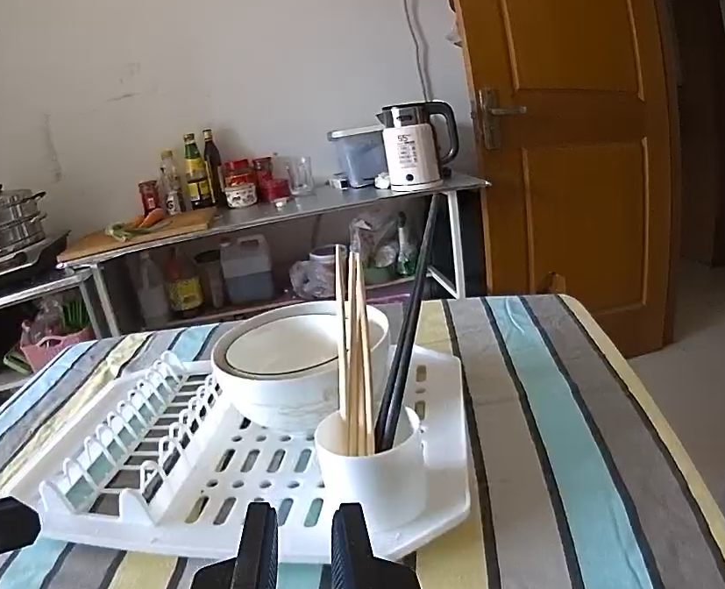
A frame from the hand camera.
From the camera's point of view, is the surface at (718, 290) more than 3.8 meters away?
no

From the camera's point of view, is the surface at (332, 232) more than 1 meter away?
yes

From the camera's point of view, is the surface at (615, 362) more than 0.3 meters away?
yes

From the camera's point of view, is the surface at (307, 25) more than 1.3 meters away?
yes

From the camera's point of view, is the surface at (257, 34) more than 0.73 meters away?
yes

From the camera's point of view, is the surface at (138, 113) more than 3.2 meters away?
no

